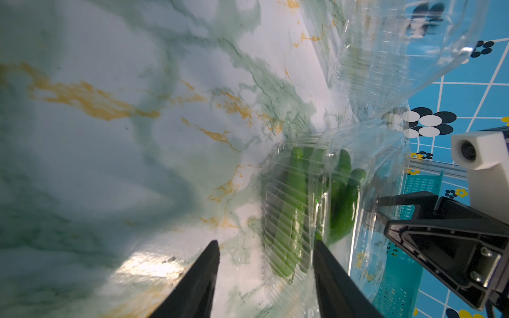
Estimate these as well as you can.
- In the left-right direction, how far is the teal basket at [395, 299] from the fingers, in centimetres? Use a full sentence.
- With respect to the gripper tips, the lateral displacement of the teal basket at [395, 299] is 26.6 cm to the right.
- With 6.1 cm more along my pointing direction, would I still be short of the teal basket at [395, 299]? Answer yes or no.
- yes
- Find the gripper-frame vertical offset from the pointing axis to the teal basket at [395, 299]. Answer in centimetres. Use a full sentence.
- The gripper's vertical error to the teal basket at [395, 299], expressed in its own frame, is 32.8 cm down.
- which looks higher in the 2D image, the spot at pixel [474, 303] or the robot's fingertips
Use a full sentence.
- The robot's fingertips are higher in the 2D image.
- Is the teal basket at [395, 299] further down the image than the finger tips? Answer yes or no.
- Yes.
